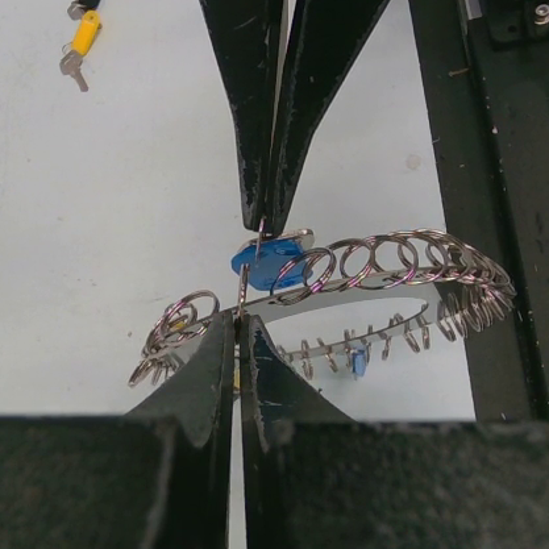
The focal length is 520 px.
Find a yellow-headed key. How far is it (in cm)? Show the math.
Pixel: (88, 28)
Opposite edges: (76, 51), (96, 12)
Size in the image = sqrt((96 - 76)^2 + (51 - 12)^2) = 44 px
Physical size ≈ 4.4 cm
Depth = focal length * physical size / size in the image = 520 * 4.4 / 44 = 52.0 cm
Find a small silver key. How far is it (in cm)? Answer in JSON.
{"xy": [71, 63], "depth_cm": 52.1}
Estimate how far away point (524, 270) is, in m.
0.340
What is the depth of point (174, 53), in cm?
48.5
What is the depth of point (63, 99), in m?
0.512
